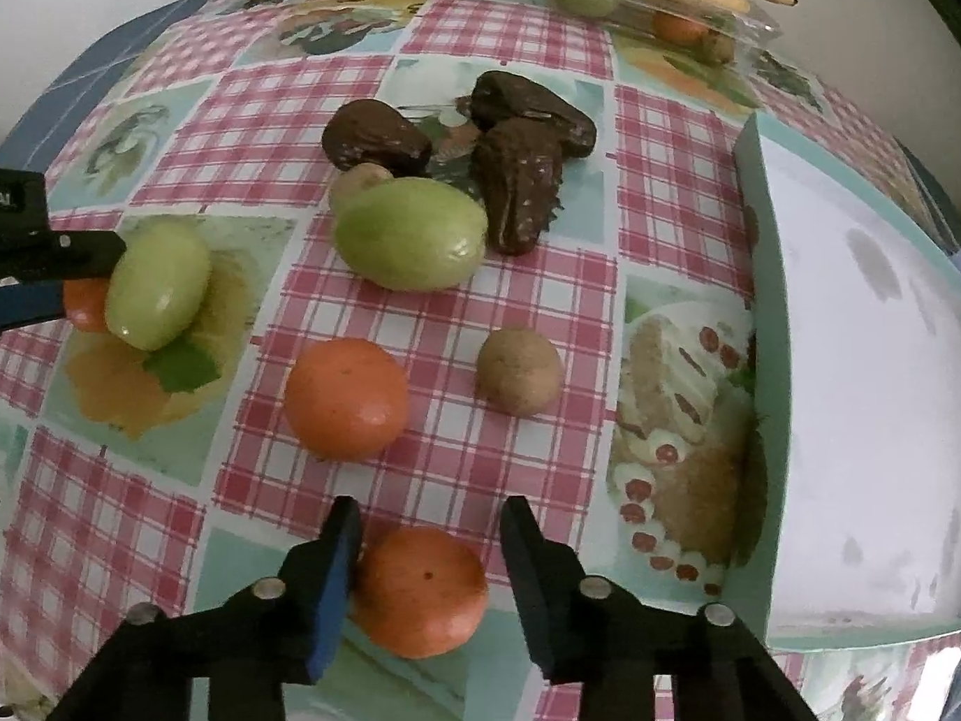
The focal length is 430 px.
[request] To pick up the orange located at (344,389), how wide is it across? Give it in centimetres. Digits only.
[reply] 3.5
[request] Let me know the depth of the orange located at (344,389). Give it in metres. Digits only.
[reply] 0.111
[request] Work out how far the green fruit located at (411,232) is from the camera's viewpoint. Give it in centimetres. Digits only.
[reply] 12.0
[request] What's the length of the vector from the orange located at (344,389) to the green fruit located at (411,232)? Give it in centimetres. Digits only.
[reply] 5.0
